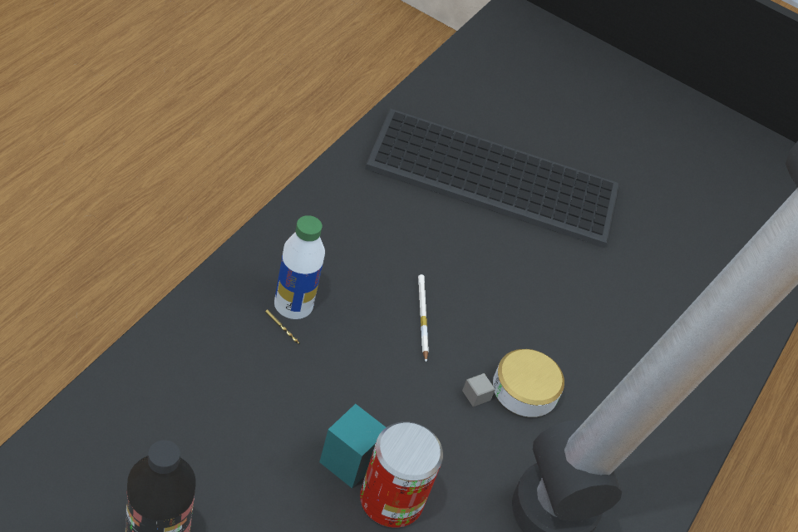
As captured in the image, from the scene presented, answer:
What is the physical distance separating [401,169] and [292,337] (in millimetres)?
340

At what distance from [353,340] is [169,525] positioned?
15.55 inches

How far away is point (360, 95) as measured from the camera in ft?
10.572

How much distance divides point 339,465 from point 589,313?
443mm

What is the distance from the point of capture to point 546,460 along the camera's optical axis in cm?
133.6

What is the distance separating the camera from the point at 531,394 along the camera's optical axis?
1.478 m

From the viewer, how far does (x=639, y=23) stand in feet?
6.517

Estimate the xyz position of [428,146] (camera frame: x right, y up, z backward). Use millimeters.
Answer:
(43, 173, -1762)

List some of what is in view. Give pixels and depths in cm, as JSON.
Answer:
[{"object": "pencil", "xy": [423, 316], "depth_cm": 156.3}, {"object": "bottle", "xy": [300, 269], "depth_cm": 145.8}]

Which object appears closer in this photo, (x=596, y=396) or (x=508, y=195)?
(x=596, y=396)

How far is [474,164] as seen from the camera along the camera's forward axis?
69.22 inches

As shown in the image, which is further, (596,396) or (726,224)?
(726,224)

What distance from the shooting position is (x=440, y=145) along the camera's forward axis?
1768mm

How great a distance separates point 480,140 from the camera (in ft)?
5.880

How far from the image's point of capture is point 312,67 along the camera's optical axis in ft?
10.692

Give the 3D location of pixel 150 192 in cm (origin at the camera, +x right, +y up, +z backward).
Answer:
(-58.3, 17.3, -285.3)

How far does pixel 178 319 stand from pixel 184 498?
13.63 inches

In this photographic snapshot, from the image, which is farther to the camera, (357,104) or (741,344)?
(357,104)
